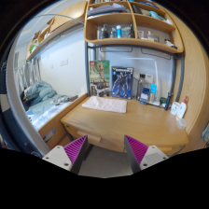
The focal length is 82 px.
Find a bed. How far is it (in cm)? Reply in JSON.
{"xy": [42, 103], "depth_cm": 109.3}
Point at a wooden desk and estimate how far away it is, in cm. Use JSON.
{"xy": [131, 123], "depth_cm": 48.1}
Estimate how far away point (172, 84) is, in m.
0.62
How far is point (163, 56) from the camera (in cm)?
55.4
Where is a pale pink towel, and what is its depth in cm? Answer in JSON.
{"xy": [105, 105], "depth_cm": 66.3}
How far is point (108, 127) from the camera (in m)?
0.46
